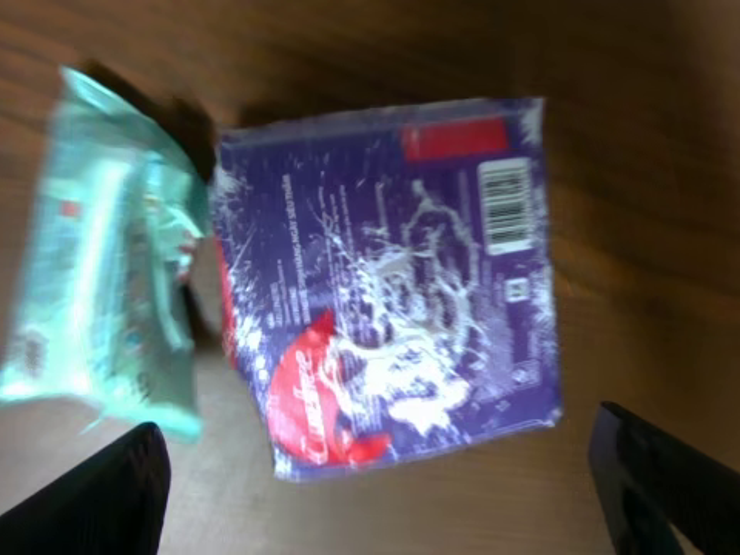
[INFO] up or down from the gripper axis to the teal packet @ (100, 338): Down.
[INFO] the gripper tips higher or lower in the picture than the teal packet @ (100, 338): Lower.
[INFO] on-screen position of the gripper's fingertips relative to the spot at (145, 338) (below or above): Below.
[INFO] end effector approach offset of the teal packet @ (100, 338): 0.078 m.
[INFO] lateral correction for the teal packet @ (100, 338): Left.
